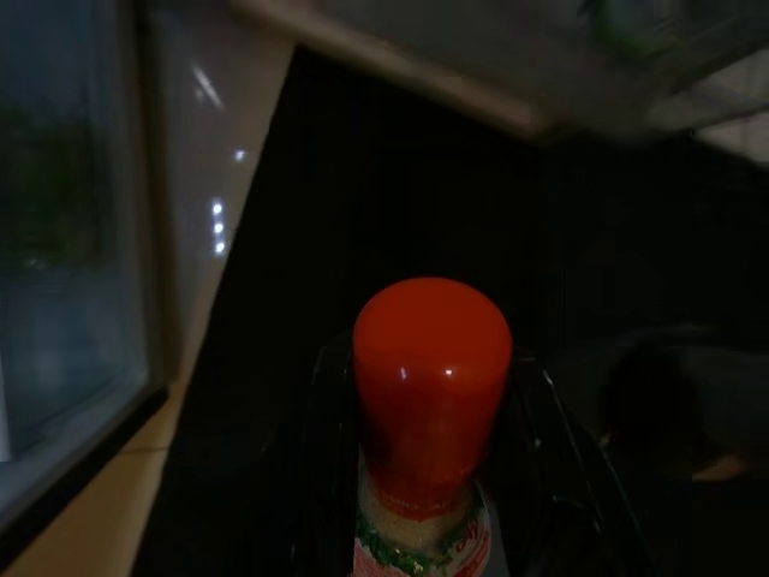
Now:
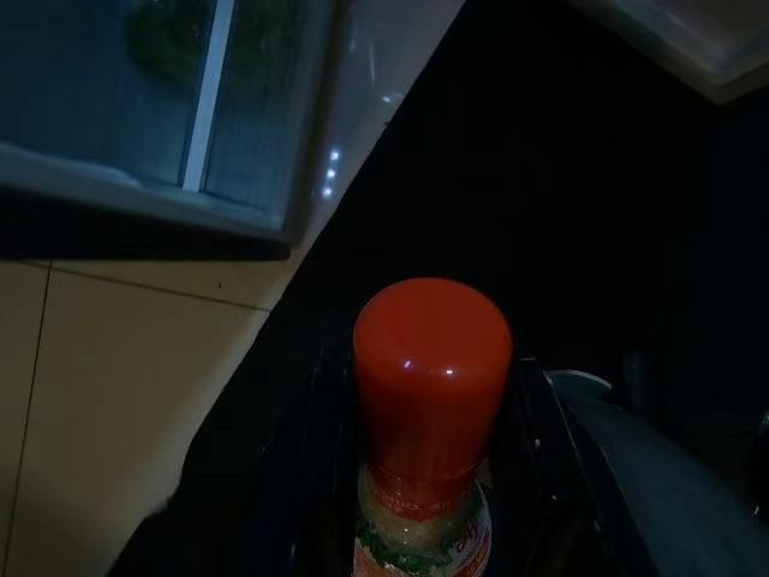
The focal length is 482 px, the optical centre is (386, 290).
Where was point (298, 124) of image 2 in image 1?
[138, 271]
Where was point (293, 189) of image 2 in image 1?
[153, 332]
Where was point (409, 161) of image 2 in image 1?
[265, 268]
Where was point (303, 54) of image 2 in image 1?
[121, 204]
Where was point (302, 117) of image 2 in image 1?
[140, 262]
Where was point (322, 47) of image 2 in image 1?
[142, 184]
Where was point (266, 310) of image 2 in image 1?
[163, 449]
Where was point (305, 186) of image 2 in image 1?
[166, 321]
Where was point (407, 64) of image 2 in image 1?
[238, 172]
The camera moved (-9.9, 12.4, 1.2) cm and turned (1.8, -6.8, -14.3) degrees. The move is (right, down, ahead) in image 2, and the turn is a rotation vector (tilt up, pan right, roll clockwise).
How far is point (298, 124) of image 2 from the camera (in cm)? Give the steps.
Same point in image 1: (138, 271)
Lens distortion: small
Without the rotation = (138, 271) rotated by (-1.8, 6.8, 14.3) degrees = (216, 236)
Disparity in y = 236 - 124 = 112 px
Pixels from centre = 236 - 290 = -54 px
Depth = (focal length · move down - pixels from centre · move ahead) / disparity = (482 · 12.4 - (-54) · 1.2) / 112 = (5976.8 - (-64.8)) / 112 = 6041.6 / 112 = 53.9 cm
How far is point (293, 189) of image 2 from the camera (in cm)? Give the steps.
Same point in image 1: (153, 332)
Lens distortion: small
Without the rotation = (153, 332) rotated by (-1.8, 6.8, 14.3) degrees = (215, 295)
Disparity in y = 295 - 189 = 106 px
Pixels from centre = 295 - 290 = 5 px
Depth = (focal length · move down - pixels from centre · move ahead) / disparity = (482 · 12.4 - 5 · 1.2) / 106 = (5976.8 - 6) / 106 = 5970.8 / 106 = 56.3 cm
